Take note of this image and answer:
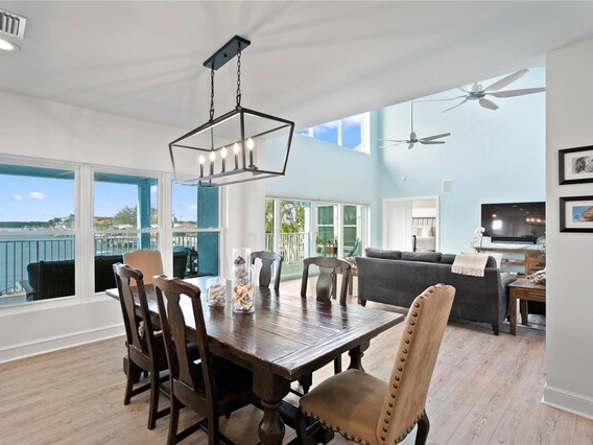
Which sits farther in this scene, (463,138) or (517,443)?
(463,138)

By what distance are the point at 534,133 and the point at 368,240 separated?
4.35 meters

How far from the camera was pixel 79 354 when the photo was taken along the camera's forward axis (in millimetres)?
3418

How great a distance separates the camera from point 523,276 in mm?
6639

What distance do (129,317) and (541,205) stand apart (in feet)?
24.7

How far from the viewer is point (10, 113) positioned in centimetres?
327

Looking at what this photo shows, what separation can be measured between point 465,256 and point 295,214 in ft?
13.3

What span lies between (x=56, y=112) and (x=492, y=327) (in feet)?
18.1

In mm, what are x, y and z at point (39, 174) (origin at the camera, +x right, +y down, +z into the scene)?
(-2814, -519, 3595)

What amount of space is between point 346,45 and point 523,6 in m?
1.09

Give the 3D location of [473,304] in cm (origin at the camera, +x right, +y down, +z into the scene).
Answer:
(212, 98, 393)

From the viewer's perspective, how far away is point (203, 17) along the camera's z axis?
206 cm

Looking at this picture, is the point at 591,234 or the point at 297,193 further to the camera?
the point at 297,193

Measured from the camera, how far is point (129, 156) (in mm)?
4106

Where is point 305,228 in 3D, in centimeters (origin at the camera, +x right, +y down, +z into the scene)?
(21, 13, 762)

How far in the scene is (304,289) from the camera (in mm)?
2849

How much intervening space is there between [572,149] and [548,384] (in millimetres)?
1747

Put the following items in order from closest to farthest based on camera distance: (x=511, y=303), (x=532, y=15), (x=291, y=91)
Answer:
1. (x=532, y=15)
2. (x=291, y=91)
3. (x=511, y=303)

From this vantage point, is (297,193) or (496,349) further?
(297,193)

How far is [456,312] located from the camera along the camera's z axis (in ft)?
13.4

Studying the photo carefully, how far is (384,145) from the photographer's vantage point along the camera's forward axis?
9.26 meters

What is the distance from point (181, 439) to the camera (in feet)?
6.49

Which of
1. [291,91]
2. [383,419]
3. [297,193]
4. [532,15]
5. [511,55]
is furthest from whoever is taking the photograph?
[297,193]
